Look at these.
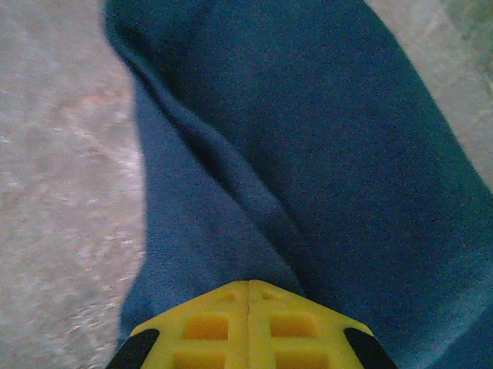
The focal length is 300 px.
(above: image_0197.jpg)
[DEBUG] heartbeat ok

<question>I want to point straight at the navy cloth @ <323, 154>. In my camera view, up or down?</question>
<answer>up</answer>
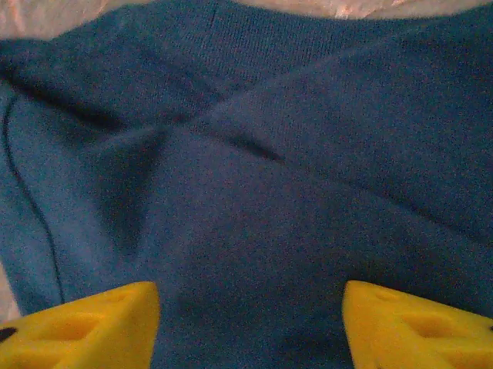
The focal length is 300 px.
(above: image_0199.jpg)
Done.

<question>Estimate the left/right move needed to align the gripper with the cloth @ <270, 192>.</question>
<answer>right: 6 mm</answer>
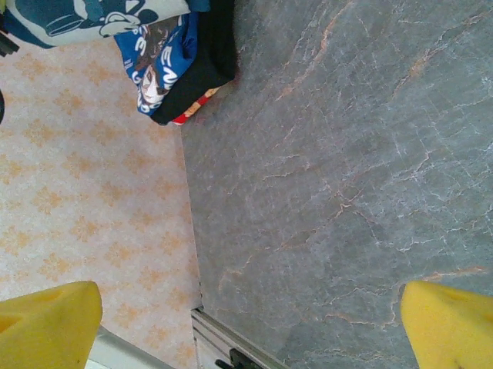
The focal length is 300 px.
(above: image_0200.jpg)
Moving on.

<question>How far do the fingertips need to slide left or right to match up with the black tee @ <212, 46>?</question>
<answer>left: 56 mm</answer>
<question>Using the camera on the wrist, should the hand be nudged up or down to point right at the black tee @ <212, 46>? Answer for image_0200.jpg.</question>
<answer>up</answer>
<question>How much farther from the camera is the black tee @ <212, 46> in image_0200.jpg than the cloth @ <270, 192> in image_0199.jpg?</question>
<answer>348 mm</answer>
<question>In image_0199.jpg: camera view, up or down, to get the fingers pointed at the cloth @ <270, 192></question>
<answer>up</answer>
